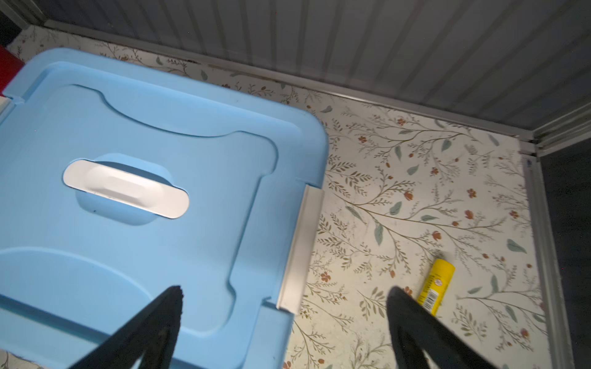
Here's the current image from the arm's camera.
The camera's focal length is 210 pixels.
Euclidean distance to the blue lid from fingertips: 16.4 cm
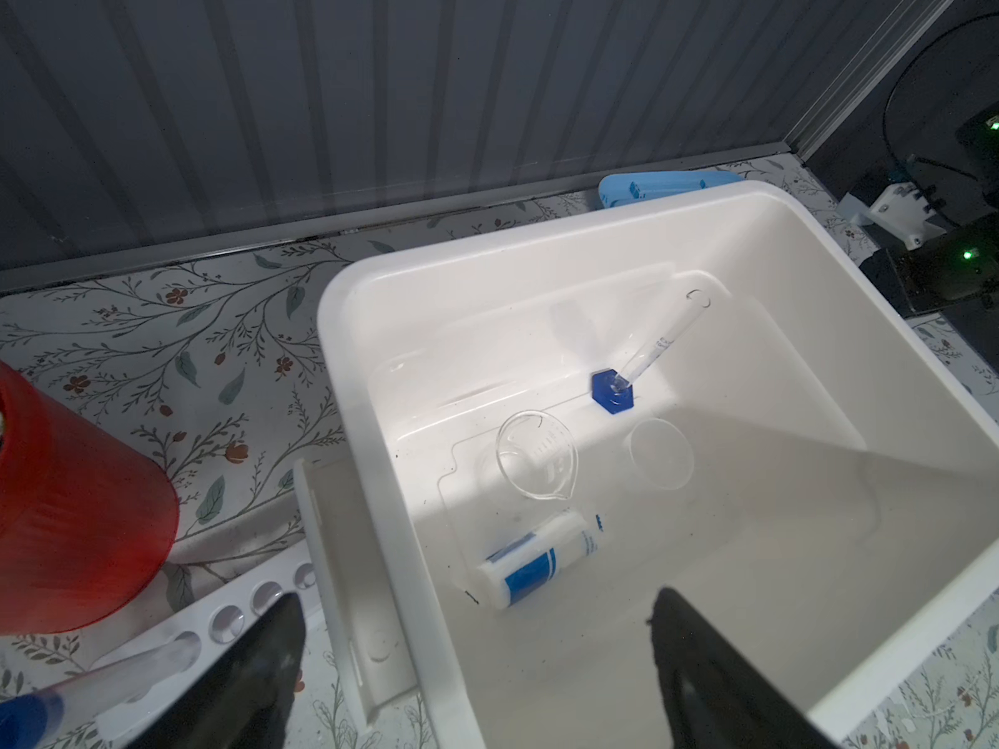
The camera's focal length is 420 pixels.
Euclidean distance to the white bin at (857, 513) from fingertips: 32.0 cm
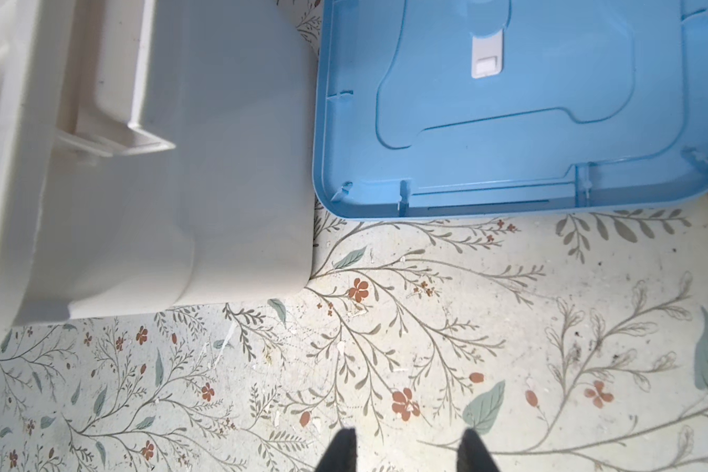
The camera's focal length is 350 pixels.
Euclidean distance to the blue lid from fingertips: 20.1 cm
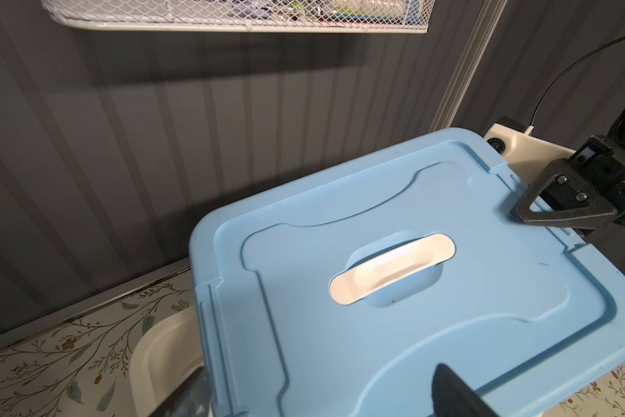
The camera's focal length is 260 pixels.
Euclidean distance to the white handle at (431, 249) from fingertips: 16.5 cm
